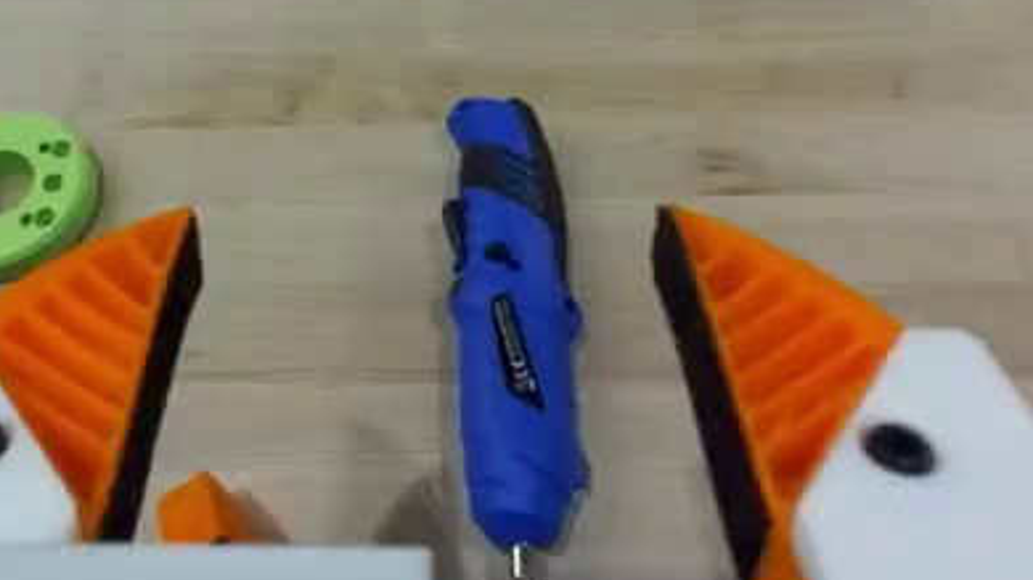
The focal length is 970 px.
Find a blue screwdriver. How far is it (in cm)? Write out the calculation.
Position in the image: (515, 305)
Endpoints: (460, 361), (571, 351)
Size in the image = sqrt((571 - 460)^2 + (361 - 351)^2) = 111 px
Physical size: about 4.6 cm
Distance = focal length * physical size / size in the image = 970 * 4.6 / 111 = 40.2 cm
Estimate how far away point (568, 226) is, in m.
0.443
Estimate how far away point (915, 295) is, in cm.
43.6
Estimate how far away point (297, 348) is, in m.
0.442
